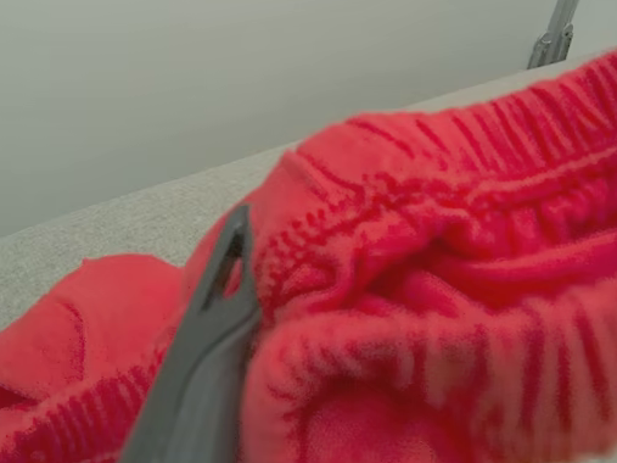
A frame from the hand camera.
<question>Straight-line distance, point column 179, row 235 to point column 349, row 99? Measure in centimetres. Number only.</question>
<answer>57.0</answer>
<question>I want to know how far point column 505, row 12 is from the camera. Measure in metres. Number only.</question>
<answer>0.993</answer>
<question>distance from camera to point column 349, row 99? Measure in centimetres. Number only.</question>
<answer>85.8</answer>
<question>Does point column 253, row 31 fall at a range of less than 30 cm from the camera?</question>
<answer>no</answer>
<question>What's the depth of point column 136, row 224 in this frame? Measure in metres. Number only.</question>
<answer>0.357</answer>
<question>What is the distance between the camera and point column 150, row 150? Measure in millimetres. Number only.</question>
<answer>679</answer>
